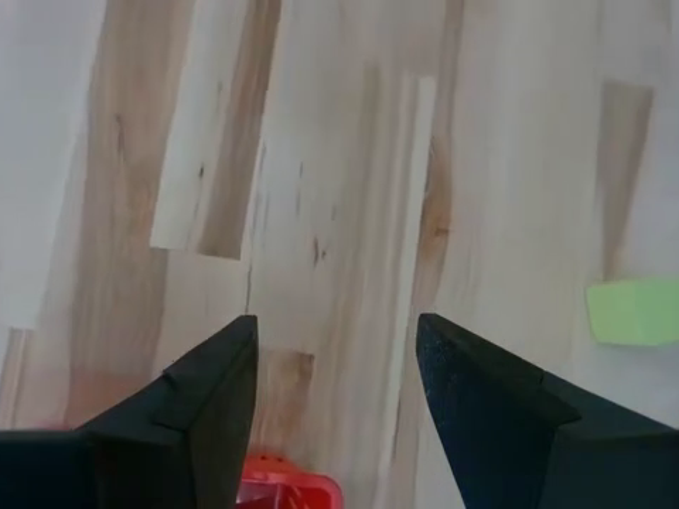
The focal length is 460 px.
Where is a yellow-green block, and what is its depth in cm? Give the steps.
Location: (642, 313)
Edge pixels: (640, 280), (645, 345)
Size in pixels = sqrt((645 - 640)^2 + (345 - 280)^2) = 65 px
Actual size ≈ 3.0 cm
Distance = focal length * actual size / size in pixels = 460 * 3.0 / 65 = 21.2 cm
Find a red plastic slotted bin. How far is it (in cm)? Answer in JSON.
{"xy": [265, 478], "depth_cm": 16.8}
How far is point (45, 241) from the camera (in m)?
0.22
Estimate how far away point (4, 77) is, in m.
0.22
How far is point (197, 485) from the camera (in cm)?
6.2
